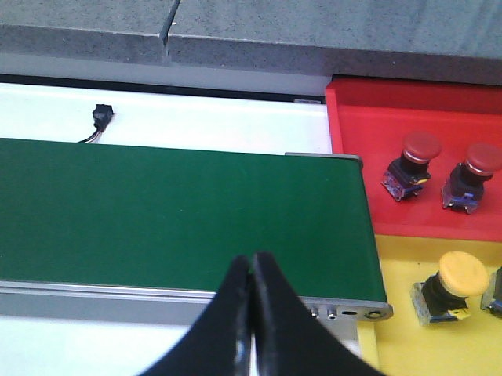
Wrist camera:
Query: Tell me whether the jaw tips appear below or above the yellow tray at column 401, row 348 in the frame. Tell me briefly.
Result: In the frame, the jaw tips are above the yellow tray at column 401, row 348.
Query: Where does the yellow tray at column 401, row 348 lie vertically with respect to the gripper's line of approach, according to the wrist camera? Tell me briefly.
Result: 7.3in down in the wrist view.
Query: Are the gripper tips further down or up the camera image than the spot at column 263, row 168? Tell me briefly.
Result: In the camera image, the gripper tips appear further down.
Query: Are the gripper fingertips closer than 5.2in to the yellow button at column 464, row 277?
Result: nope
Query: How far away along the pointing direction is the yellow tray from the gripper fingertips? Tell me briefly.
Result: 6.6in.
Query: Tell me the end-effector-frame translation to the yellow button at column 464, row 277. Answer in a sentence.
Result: It's 6.4in to the right, 4.1in down and 6.2in forward.
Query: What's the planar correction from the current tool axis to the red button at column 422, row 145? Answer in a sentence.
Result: Aligning the claw with the red button at column 422, row 145 in the gripper's own frame takes 6.7in to the right and 1.4in down.
